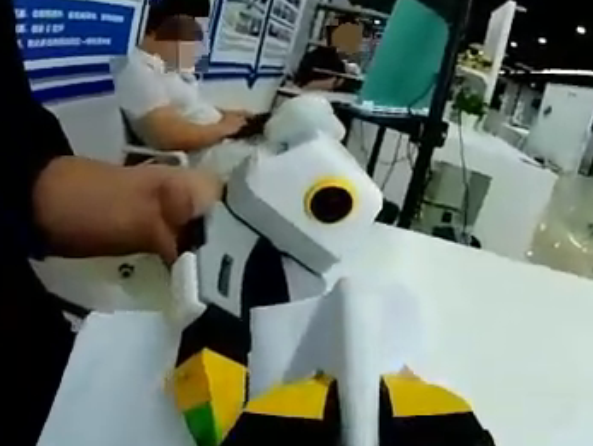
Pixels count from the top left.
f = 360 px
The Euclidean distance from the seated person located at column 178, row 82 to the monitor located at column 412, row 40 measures 88 cm.
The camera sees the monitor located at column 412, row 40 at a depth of 66 cm.
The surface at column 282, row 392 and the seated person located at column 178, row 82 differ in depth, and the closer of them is the surface at column 282, row 392.
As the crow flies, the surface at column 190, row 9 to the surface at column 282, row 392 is 139 cm.
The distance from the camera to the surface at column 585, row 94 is 169 cm.
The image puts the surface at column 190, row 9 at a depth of 113 cm.
